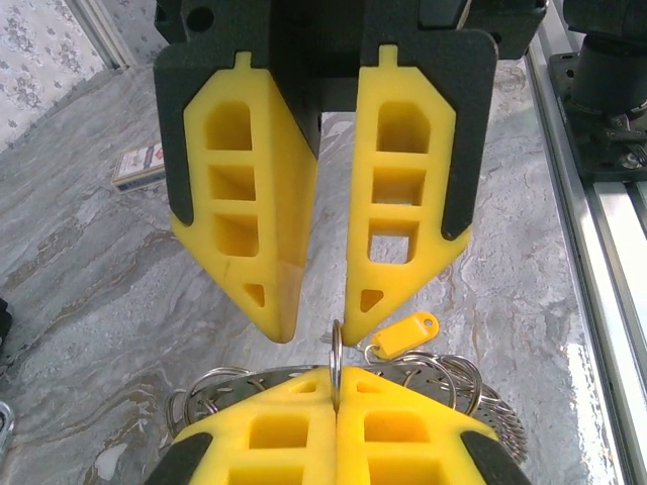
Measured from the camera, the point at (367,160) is 8.1 cm away.
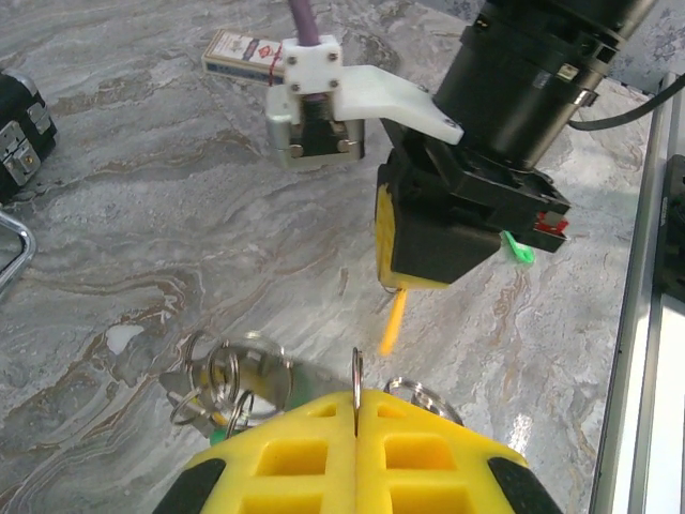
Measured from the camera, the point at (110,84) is 39.7 cm away.
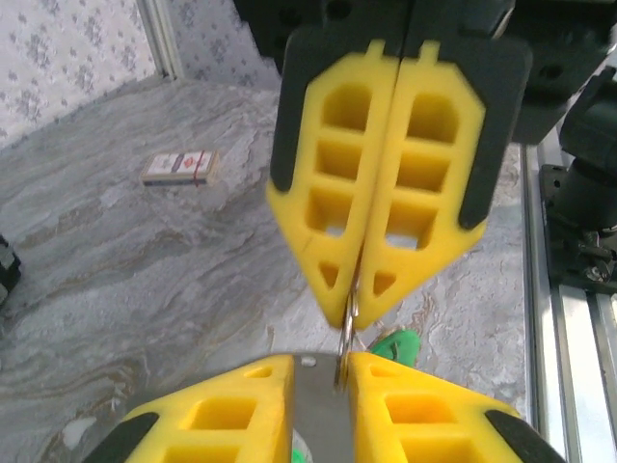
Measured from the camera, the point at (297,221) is 8.9 cm away.
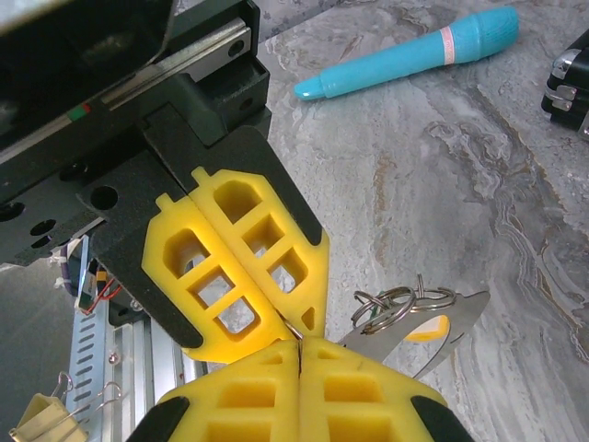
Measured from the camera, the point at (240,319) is 31.0 cm away.
